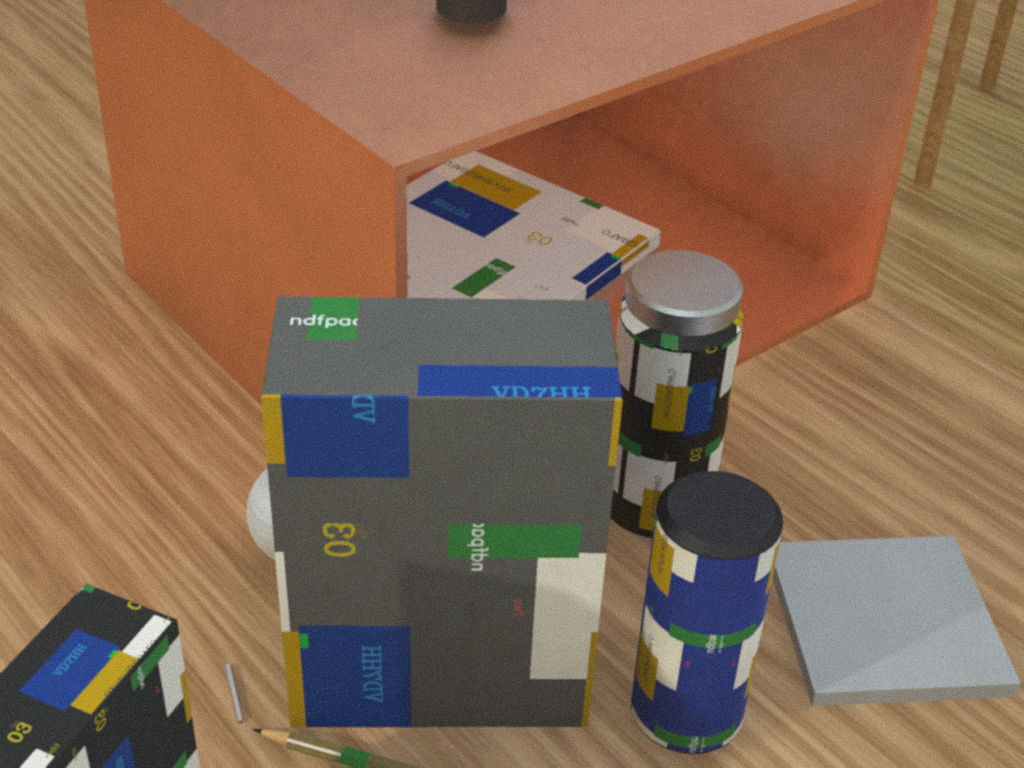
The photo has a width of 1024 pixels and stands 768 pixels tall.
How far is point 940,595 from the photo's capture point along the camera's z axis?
0.756 meters

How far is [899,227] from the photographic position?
218.8cm

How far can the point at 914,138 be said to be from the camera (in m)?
2.402

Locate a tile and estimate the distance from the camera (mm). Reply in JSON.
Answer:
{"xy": [889, 622], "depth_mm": 740}

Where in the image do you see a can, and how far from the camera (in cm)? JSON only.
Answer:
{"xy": [704, 609], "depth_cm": 62.0}

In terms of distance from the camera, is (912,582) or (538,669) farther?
(912,582)

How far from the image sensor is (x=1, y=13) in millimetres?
1266

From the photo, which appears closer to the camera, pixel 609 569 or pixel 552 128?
pixel 609 569

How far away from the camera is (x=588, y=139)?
1118 millimetres

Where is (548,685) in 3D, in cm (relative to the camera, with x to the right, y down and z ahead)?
(1.7, 13.7, 67.4)

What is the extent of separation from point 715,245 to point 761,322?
0.295 feet

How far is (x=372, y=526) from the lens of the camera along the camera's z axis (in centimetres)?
60.9

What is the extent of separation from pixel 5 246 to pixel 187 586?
1.149 ft

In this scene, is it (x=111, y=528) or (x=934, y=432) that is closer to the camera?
(x=111, y=528)

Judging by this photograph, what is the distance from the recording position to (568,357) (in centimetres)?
59.0

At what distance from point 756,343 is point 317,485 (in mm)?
408

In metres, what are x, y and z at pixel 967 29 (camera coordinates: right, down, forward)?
(0.651, -0.506, 2.121)

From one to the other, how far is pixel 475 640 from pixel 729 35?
0.336 metres

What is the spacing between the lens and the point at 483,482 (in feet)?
1.954
